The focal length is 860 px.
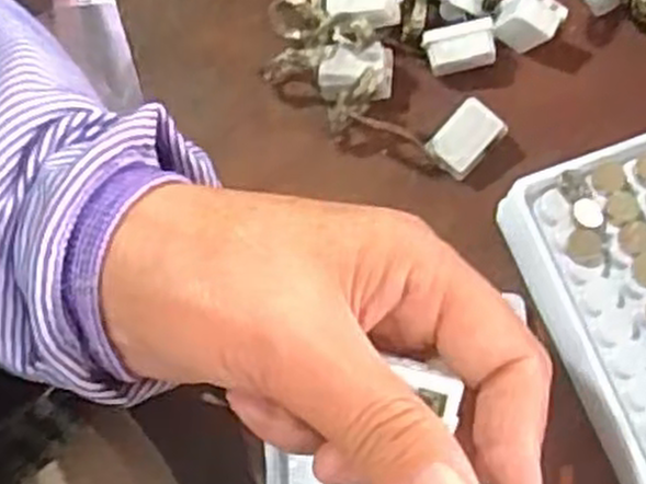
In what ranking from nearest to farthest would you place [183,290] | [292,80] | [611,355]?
[183,290] < [611,355] < [292,80]

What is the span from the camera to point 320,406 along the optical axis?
0.204 m

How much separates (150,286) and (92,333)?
0.028 m

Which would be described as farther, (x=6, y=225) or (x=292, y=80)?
(x=292, y=80)

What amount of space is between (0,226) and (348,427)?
10.3 centimetres

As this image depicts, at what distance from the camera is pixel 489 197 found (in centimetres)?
32.9

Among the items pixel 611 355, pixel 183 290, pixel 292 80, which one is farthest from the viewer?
pixel 292 80

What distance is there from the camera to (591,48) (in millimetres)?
347

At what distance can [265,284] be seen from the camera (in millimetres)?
209

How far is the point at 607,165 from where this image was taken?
0.301 metres

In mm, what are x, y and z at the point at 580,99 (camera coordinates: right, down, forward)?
(103, -57, 341)

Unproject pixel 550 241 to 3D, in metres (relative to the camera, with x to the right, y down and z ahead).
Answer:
(0.080, 0.000, 0.298)

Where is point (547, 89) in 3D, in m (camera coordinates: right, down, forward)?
(0.090, -0.061, 0.340)

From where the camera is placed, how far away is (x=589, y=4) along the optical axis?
35.4 centimetres

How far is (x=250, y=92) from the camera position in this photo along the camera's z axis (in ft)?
1.134

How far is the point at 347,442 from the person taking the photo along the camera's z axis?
0.204 meters

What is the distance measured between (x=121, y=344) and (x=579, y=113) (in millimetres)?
204

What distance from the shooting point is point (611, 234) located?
11.63 inches

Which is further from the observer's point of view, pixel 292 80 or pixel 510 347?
pixel 292 80

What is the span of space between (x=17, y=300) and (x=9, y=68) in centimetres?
6.5

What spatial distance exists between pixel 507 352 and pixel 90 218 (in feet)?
0.369

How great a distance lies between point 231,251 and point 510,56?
0.597ft

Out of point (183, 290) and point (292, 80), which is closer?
point (183, 290)
